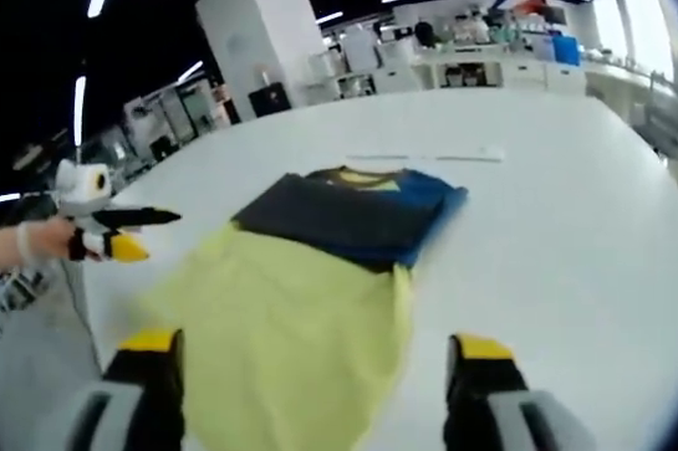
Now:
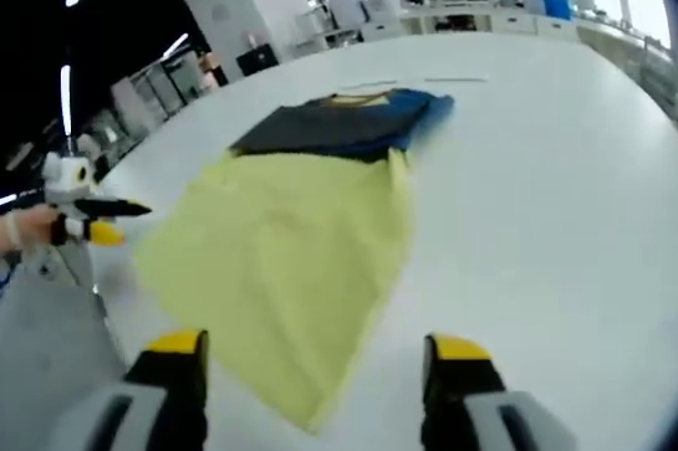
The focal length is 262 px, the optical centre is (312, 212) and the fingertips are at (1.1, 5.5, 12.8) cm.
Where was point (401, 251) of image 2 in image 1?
[393, 385]
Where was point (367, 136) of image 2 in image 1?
[373, 239]
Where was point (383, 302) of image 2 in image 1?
[370, 432]
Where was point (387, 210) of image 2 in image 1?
[386, 340]
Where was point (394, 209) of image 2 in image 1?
[393, 340]
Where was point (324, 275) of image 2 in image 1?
[317, 397]
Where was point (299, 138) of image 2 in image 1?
[303, 225]
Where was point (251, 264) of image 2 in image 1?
[247, 365]
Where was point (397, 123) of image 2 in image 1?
[406, 227]
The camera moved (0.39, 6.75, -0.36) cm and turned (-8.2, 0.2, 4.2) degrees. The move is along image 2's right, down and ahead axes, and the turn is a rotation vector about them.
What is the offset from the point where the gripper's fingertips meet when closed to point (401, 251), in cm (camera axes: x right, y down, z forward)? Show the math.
In image 1: (393, 385)
Lens distortion: too large to triangulate
Depth by eye ≈ 16.8 cm
Right of the camera ≈ 6.0 cm
Down from the camera ≈ 2.6 cm
Offset = (right, down, depth) - fingertips = (6.0, 2.6, 16.8) - (1.1, 5.5, 12.8) = (4.9, -2.9, 4.0) cm
Is that point where the fingertips would close? no
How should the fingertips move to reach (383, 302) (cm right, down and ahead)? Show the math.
In image 1: (370, 432)
Lens distortion: too large to triangulate
Depth by eye ≈ 14.8 cm
Right of the camera ≈ 4.3 cm
Down from the camera ≈ 5.5 cm
Offset = (right, down, depth) - fingertips = (4.3, 5.5, 14.8) - (1.1, 5.5, 12.8) = (3.2, 0.0, 2.0) cm
Is that point where the fingertips would close? no
